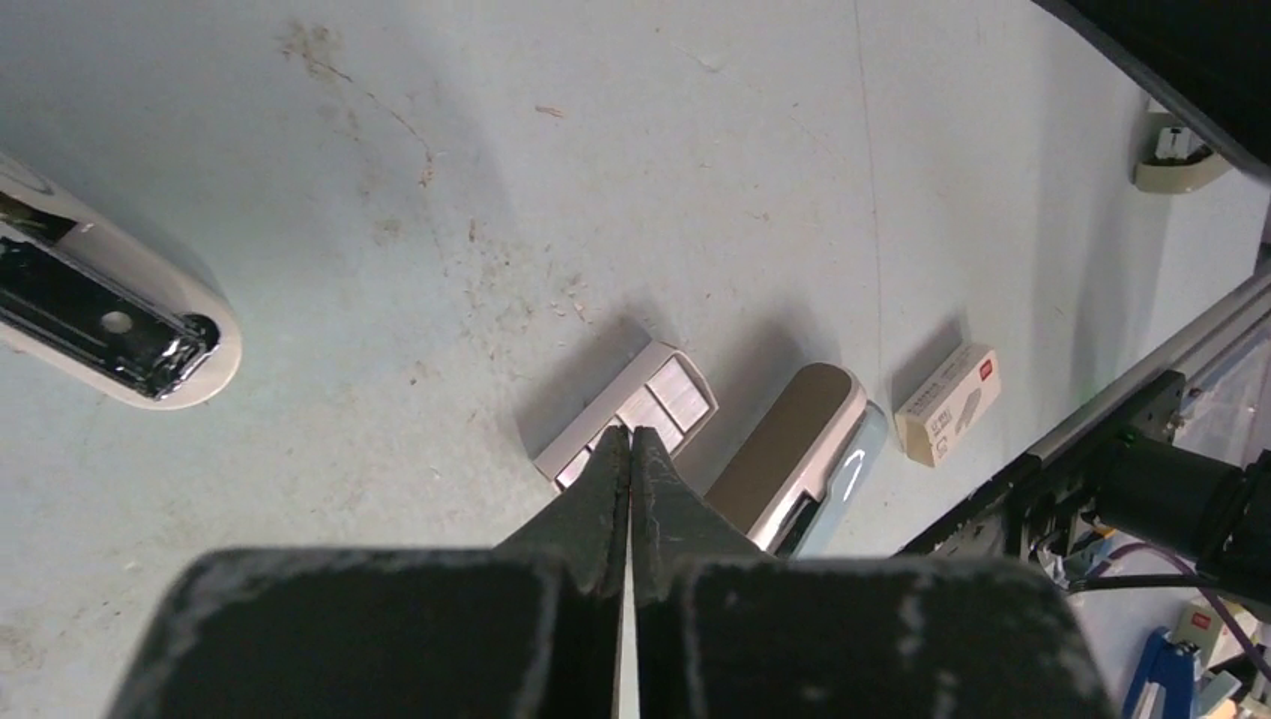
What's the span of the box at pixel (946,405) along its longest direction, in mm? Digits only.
59
